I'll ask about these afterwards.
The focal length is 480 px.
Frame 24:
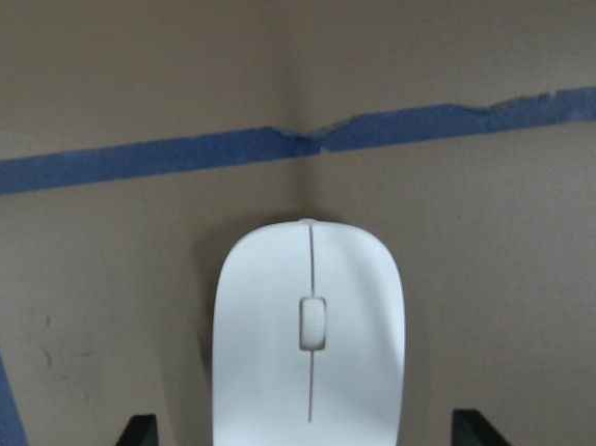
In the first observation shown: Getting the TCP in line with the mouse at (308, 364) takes 0.1 centimeters to the right and 2.4 centimeters up.
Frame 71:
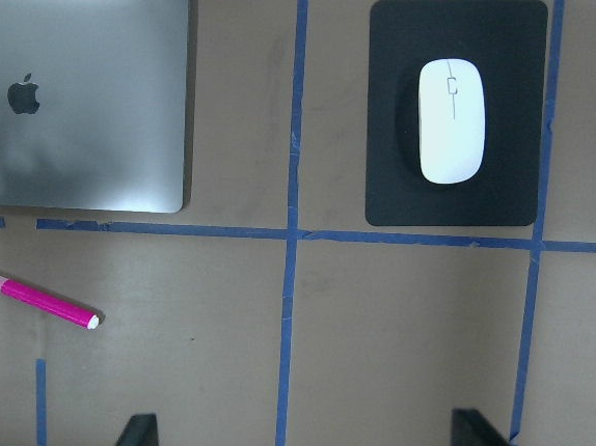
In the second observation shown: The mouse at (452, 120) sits 35.8 centimeters from the gripper's fingertips.
